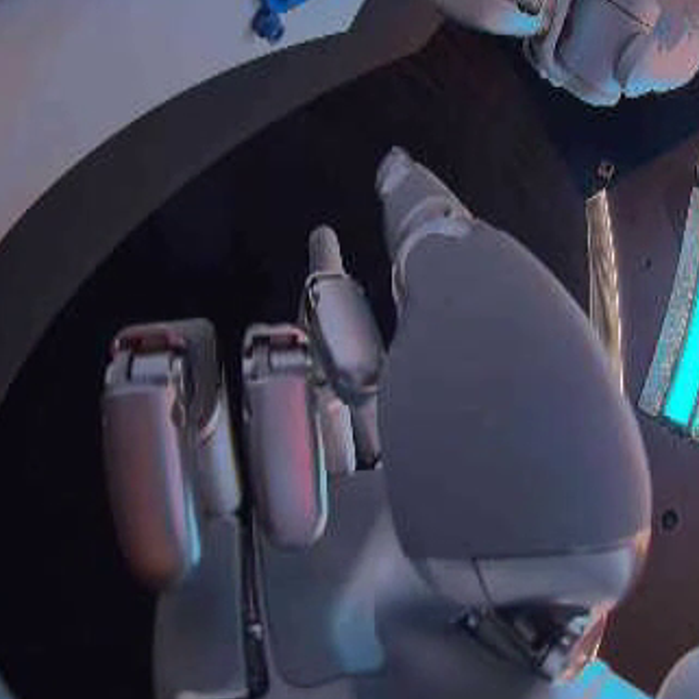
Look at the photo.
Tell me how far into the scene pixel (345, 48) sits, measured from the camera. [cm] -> 33.2cm
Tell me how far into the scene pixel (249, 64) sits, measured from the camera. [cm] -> 21.9cm
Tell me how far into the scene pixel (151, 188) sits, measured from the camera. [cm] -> 24.2cm
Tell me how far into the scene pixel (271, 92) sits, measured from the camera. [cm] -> 29.5cm
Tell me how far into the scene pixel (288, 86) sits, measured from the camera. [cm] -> 31.1cm
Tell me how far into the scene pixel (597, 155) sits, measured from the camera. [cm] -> 179.8cm
